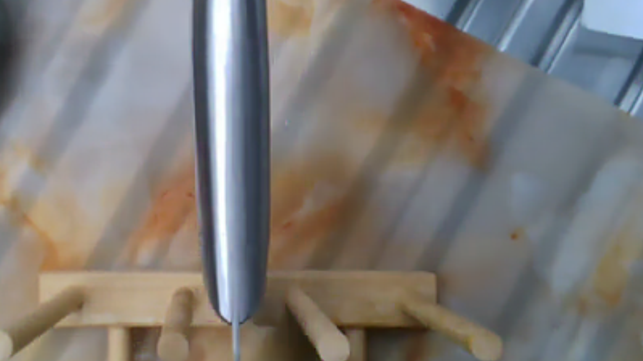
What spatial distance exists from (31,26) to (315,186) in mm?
133

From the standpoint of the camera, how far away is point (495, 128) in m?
0.315

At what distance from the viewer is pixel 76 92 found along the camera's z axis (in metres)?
0.290

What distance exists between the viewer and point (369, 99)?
308mm

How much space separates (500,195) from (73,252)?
0.179m

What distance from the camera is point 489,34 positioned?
0.317 meters

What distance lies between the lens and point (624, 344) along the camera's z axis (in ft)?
1.056

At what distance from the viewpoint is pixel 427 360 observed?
31.0 cm

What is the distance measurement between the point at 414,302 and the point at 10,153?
0.562 ft

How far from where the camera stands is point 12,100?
286 millimetres

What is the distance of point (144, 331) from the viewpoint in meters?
0.293

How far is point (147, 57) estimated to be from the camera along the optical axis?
294 mm

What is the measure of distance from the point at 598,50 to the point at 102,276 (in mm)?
227

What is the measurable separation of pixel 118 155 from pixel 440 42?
0.465 ft

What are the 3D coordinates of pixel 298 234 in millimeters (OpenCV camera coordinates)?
(-9, 22, 303)

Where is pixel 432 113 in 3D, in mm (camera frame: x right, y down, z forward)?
(46, -28, 311)

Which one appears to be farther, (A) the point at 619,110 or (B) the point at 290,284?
(A) the point at 619,110

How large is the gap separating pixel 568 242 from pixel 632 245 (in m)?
0.028

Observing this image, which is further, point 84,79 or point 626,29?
point 626,29

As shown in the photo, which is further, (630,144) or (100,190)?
(630,144)

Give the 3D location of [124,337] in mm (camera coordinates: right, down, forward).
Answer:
(-78, 63, 284)
